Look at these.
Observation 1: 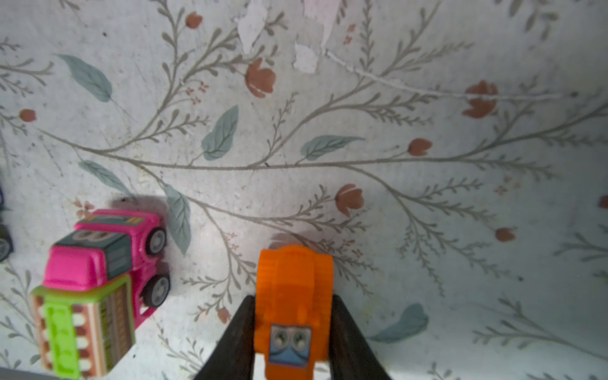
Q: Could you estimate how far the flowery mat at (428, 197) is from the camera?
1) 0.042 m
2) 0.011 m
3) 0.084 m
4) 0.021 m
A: 3
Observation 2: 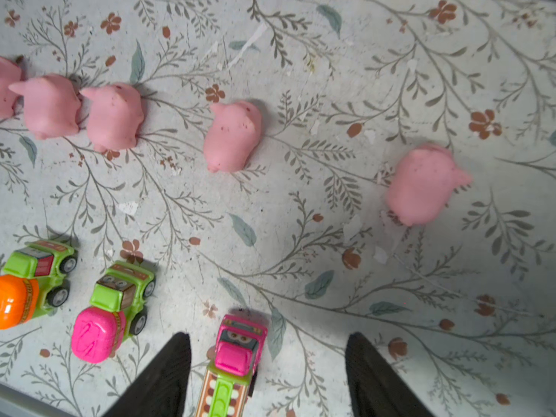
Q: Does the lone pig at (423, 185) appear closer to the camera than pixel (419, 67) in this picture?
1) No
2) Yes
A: 2
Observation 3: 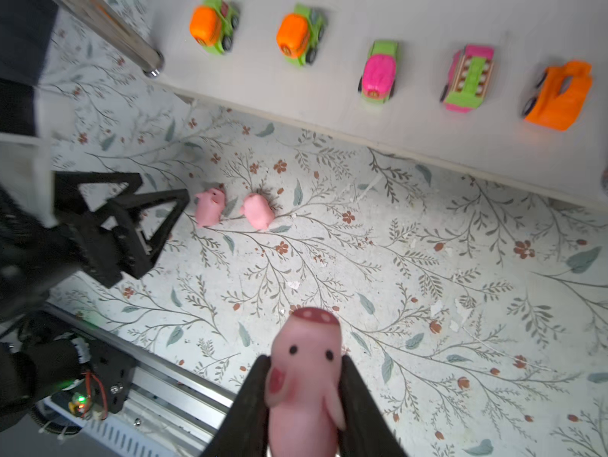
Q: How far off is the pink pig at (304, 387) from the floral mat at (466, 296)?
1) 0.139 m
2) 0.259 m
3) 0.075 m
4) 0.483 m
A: 2
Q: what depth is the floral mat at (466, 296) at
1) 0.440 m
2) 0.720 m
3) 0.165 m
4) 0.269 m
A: 4
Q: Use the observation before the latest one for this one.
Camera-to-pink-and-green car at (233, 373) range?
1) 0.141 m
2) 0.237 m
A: 1
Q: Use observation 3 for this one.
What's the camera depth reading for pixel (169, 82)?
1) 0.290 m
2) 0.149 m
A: 1
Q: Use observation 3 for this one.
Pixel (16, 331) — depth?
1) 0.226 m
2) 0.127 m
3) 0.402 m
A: 3
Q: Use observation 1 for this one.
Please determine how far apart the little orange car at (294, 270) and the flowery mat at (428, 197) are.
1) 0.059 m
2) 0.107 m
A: 1
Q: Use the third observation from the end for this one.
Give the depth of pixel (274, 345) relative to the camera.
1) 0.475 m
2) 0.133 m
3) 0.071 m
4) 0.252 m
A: 3
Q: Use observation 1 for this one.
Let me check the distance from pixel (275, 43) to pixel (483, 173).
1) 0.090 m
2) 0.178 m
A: 1
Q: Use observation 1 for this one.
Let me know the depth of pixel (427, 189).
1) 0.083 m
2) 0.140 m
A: 1
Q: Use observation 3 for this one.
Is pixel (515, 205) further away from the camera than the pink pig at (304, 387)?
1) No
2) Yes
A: 2
